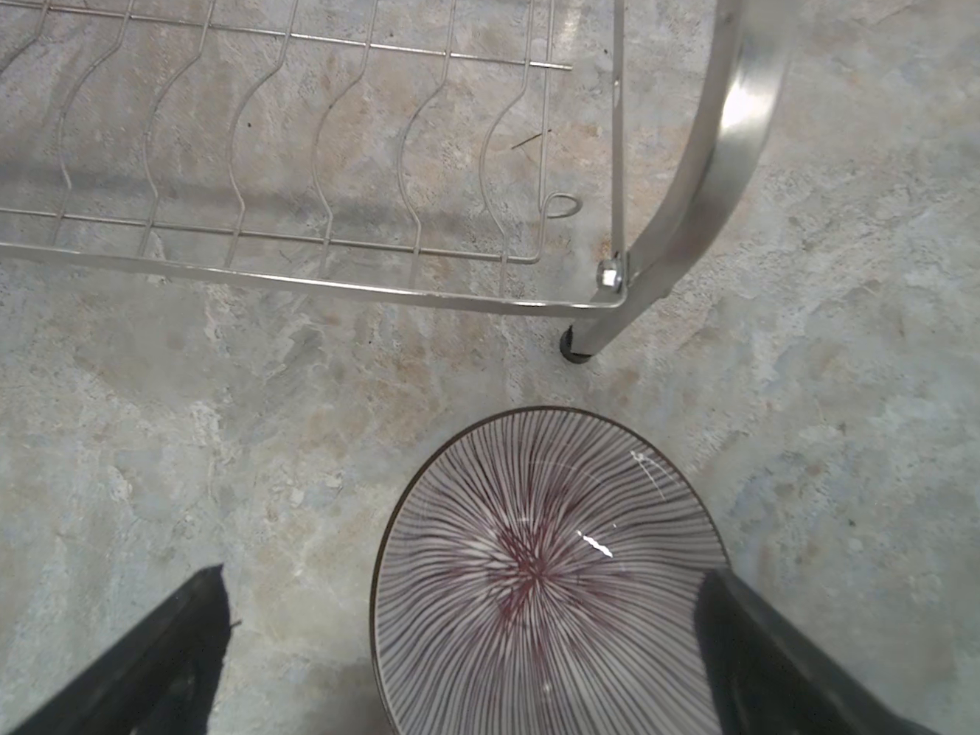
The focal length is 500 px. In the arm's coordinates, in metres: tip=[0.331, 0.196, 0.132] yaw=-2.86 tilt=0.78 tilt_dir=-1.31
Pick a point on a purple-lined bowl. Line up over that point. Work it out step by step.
Purple-lined bowl: at (543, 582)
Where the gripper would land: (451, 547)
Error right in the picture ≈ 0.030 m
Error up in the picture ≈ -0.011 m
Picture right, in the arm's axes = (cos(yaw), sin(yaw)) = (cos(-2.86), sin(-2.86)) = (-0.961, -0.278)
Picture up, in the arm's axes = (-sin(yaw), cos(yaw)) = (0.278, -0.961)
Move = error right * picture right + error up * picture up = 0.030 * (-0.961, -0.278) + (-0.011) * (0.278, -0.961) = (-0.032, 0.002) m
Target = tip + move = (0.331, 0.196) + (-0.032, 0.002) = (0.299, 0.198) m
Length of the move = sqrt((-0.032)^2 + 0.002^2) = 0.032 m
Lined up already (within 0.02 m)? 0.032 >= 0.02, so no
